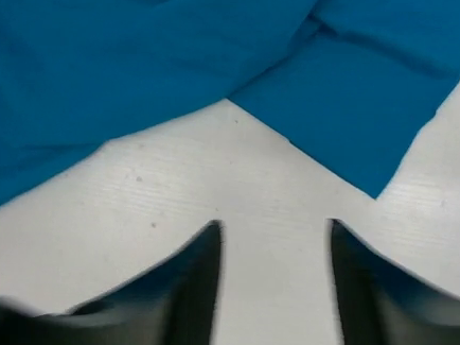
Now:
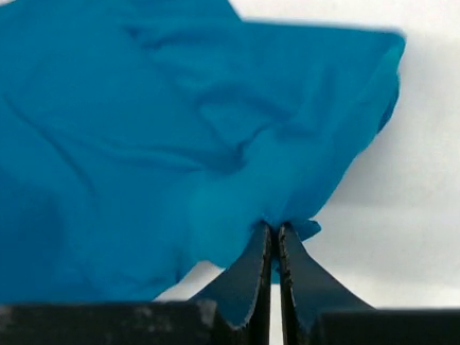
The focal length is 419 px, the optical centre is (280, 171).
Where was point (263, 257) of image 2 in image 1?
on the gripper
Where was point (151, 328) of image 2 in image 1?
on the gripper
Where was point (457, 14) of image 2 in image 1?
out of view
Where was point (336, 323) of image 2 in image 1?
on the gripper
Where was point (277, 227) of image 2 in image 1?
on the gripper
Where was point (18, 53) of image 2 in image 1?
out of view
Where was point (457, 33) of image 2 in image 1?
out of view
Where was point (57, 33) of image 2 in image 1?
out of view
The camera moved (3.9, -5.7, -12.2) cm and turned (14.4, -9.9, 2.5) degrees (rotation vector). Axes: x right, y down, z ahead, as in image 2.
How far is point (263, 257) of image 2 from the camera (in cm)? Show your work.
Match in image 1: it moves with the camera, so can't triangulate
Estimated depth ≈ 11.0 cm
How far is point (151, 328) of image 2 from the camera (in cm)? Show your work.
Match in image 1: it moves with the camera, so can't triangulate
Estimated depth ≈ 3.3 cm
